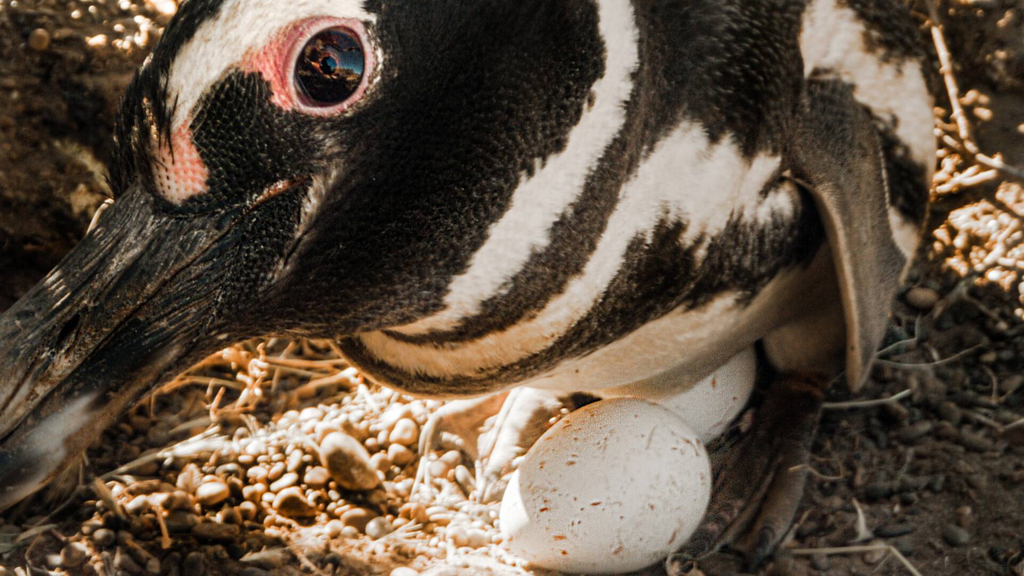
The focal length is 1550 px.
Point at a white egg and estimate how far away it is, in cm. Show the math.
Pixel: (608, 490)
Endpoints: (504, 533), (703, 449)
Span in the image = sqrt((703 - 504)**2 + (533 - 449)**2) = 216 px
Actual span ~ 7.0 cm
Depth = focal length * actual span / span in the image = 1550 * 7.0 / 216 = 50.2 cm
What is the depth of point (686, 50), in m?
0.45
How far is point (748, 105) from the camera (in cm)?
46.3
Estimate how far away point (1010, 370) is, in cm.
57.7
